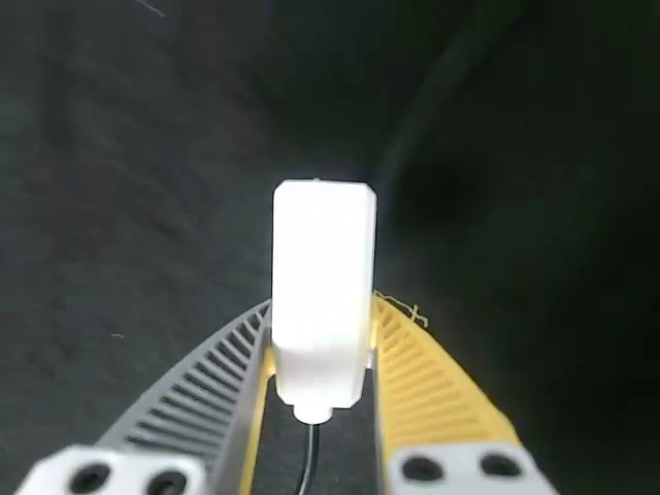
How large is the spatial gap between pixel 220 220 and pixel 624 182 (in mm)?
123

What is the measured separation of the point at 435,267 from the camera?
0.150m

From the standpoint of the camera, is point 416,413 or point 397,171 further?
point 397,171

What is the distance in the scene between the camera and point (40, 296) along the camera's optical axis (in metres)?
0.166

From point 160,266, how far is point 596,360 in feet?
0.484

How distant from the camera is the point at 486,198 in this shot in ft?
0.469

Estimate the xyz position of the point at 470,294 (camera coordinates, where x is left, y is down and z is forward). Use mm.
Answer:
(-49, 17, 152)

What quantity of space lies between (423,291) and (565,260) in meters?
0.044

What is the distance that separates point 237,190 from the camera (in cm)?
14.9

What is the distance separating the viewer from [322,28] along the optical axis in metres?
0.134

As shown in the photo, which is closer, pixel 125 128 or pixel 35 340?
pixel 125 128

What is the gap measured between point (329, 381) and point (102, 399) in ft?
0.352

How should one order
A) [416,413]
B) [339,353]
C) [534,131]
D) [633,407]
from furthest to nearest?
[633,407]
[534,131]
[339,353]
[416,413]

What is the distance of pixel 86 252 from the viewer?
159 mm

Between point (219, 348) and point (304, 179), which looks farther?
point (304, 179)

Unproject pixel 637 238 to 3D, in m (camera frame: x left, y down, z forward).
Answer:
(-0.096, -0.001, 0.142)

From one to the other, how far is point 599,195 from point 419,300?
6.2 centimetres

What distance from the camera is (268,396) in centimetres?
16.9

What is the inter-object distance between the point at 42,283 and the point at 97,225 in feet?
0.103

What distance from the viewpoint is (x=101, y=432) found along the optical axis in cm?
18.1

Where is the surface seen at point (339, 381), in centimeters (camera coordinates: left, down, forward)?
(-0.5, 3.3, 11.3)

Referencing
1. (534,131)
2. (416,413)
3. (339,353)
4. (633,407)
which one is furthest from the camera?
(633,407)

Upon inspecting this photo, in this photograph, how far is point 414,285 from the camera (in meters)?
0.152
